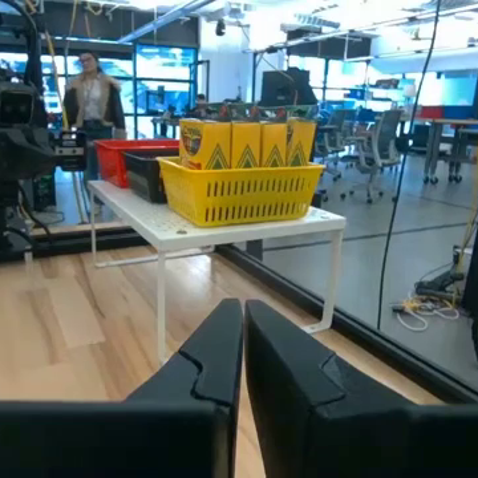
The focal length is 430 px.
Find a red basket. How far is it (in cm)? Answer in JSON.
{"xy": [112, 148], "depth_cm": 59.9}
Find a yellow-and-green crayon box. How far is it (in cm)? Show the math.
Position in the image: (274, 130)
Edges: (272, 124), (272, 166)
Size in the image = 166 - 124 = 42 px
Physical size: about 4.2 cm
Distance = focal length * physical size / size in the image = 430 * 4.2 / 42 = 43.0 cm
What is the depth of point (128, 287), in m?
0.618
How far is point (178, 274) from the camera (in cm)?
67.3
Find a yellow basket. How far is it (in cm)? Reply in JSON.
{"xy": [215, 197], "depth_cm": 40.5}
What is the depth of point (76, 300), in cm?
57.0
